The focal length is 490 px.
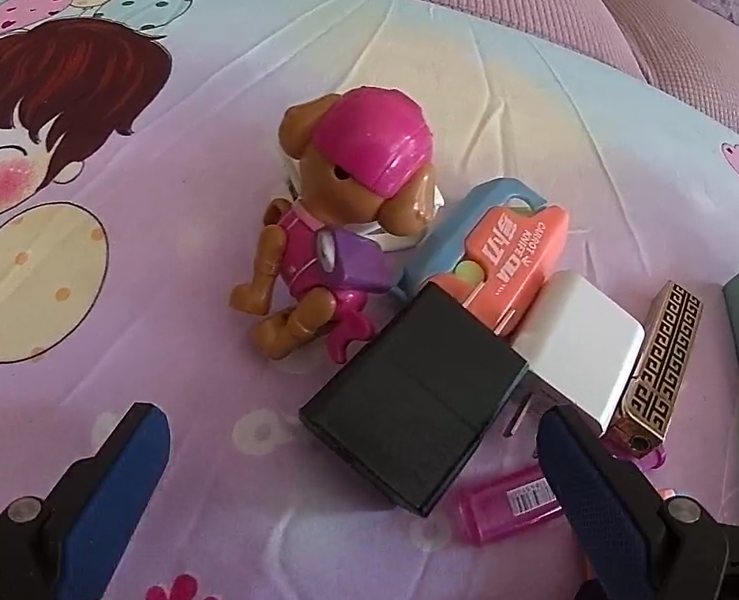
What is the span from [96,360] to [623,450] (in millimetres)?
173

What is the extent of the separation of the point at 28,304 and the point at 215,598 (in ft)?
0.362

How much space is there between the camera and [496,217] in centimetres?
16.5

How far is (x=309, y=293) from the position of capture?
0.129 m

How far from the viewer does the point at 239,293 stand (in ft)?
0.444

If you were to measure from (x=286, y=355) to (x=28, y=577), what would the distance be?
0.307ft

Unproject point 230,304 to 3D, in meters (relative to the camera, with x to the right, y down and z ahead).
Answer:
(-0.040, 0.001, 0.136)

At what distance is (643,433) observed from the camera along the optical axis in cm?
13.4

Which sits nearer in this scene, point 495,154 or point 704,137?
point 495,154

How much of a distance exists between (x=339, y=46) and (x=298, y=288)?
15.9 cm

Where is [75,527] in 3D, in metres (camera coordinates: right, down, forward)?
(-0.049, 0.039, 0.065)

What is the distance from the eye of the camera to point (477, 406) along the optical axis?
120 millimetres

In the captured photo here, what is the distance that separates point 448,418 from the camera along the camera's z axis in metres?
0.117

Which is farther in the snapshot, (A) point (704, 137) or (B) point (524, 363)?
(A) point (704, 137)

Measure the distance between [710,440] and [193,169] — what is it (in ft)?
0.766

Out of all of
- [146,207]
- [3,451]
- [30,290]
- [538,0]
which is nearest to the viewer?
[3,451]

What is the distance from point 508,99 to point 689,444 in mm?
185

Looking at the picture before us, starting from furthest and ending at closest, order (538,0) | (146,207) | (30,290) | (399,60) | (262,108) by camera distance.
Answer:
(538,0) → (399,60) → (262,108) → (146,207) → (30,290)

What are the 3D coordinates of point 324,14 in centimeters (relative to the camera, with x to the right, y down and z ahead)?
(-2.4, -16.2, 24.1)

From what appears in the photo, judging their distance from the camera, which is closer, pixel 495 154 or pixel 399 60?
pixel 495 154

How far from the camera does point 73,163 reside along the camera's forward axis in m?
0.160

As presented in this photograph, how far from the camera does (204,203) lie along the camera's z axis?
0.164 meters

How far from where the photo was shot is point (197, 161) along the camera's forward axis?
17.2 cm
